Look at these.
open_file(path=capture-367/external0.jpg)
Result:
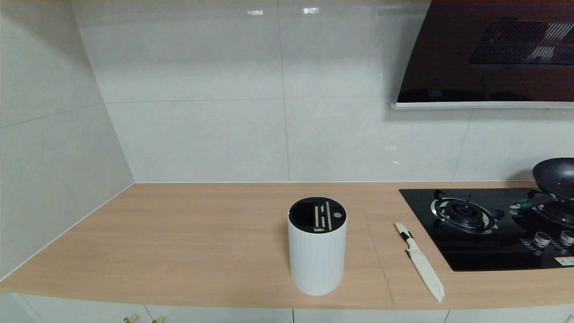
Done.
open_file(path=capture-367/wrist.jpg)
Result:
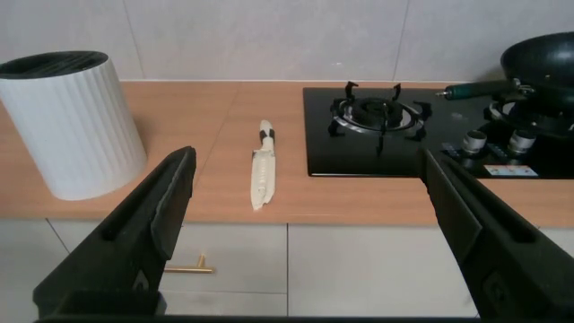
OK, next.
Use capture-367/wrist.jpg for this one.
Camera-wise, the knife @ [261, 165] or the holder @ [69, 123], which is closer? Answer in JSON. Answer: {"value": "holder"}
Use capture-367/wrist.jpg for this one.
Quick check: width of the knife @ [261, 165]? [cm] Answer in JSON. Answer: {"value_cm": 4.1}
